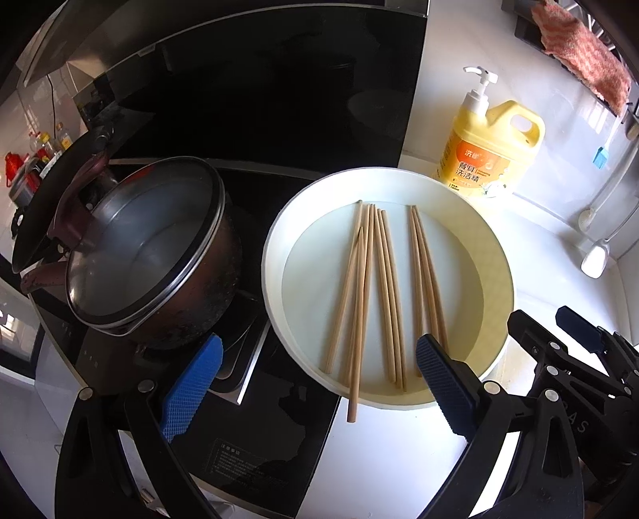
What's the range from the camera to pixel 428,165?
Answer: 39.2 centimetres.
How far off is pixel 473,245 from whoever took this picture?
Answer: 29.3 centimetres.
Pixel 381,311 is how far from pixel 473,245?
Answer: 16.8 centimetres.
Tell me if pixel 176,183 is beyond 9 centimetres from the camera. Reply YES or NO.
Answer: YES.
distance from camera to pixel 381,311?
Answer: 26.7 centimetres.
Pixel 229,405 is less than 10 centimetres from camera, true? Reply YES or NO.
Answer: NO.
